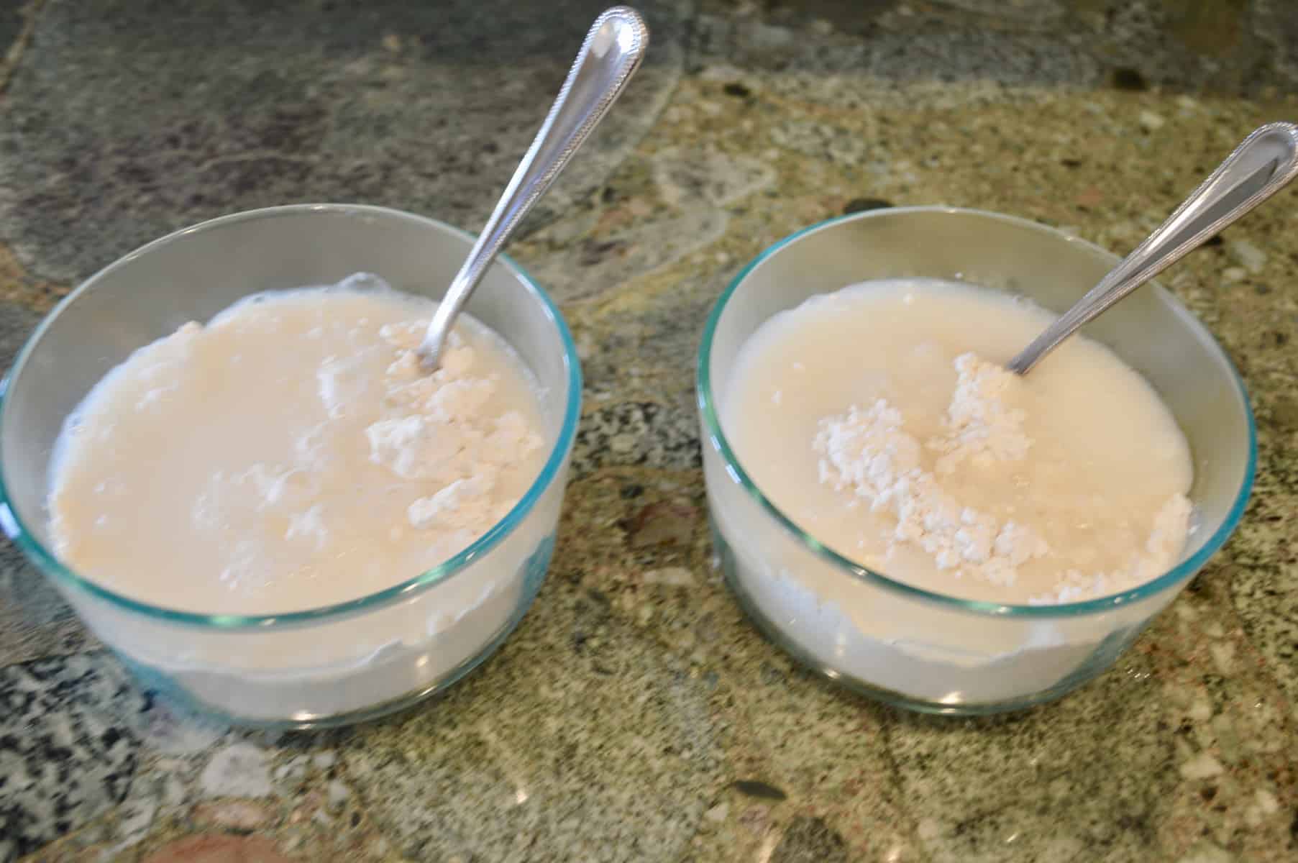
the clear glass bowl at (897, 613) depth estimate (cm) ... 42.1
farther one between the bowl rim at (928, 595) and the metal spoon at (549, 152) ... metal spoon
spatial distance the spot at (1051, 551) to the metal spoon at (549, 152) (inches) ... 6.9
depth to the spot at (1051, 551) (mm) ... 455
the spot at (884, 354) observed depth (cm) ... 51.2
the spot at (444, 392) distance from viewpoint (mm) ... 478
